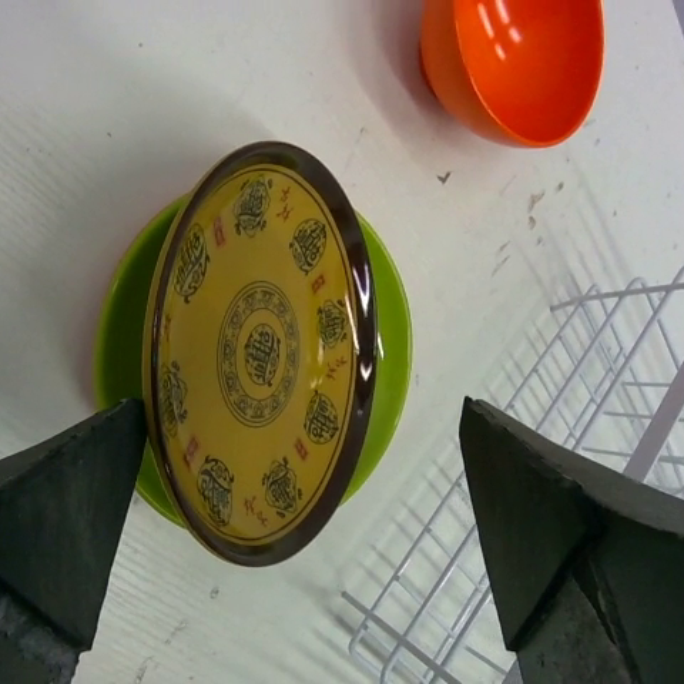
In this photo, of the orange bowl and the yellow-brown patterned plate @ (260, 355), the more distant one is the orange bowl.
The longest visible dimension of the yellow-brown patterned plate @ (260, 355) is 106 millimeters.
The distance separating the lime green plate @ (117, 349) and the orange bowl @ (510, 67) is roughly 255 millimeters.
